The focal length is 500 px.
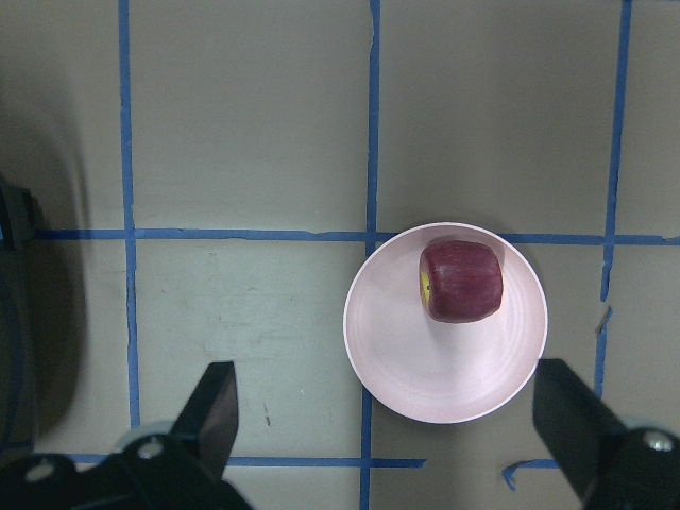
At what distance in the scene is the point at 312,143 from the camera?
487 mm

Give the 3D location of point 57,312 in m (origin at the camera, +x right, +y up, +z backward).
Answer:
(-0.294, -0.061, -0.502)

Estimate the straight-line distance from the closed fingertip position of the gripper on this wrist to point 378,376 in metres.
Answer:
0.353

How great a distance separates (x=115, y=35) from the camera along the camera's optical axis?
0.474 meters

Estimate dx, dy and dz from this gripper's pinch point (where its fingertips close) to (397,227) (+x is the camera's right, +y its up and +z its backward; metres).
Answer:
(0.038, 0.064, -0.338)

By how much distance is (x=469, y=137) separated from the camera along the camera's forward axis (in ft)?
1.602

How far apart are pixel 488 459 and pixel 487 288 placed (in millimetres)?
215

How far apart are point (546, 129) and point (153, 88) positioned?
0.385m

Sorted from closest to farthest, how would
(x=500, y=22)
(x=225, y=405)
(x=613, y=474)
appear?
(x=613, y=474)
(x=225, y=405)
(x=500, y=22)

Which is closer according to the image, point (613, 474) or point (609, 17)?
point (613, 474)

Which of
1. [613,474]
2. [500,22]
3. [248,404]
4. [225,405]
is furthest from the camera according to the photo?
[248,404]

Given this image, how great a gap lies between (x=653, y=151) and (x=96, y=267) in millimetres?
568

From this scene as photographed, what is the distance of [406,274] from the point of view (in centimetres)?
49.8

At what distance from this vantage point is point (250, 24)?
475 millimetres

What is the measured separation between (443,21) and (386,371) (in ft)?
1.139

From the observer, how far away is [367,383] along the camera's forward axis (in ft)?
1.592

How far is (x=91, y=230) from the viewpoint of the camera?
1.618 feet

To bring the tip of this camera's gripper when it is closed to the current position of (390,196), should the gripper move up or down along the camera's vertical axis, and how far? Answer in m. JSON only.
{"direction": "up", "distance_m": 0.095}

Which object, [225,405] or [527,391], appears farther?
[527,391]

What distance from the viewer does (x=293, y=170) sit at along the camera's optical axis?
490 mm

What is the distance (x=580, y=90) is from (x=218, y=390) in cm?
48.3

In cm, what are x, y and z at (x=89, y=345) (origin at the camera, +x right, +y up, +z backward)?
(-26.4, -9.5, -50.6)

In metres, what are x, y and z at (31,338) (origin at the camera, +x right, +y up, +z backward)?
(-0.323, -0.087, -0.505)

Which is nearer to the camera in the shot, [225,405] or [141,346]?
[225,405]

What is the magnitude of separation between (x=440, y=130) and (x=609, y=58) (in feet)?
0.582

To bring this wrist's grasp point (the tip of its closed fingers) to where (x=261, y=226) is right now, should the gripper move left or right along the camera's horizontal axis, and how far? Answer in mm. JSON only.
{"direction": "left", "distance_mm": 98}

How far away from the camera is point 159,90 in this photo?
48.0 centimetres
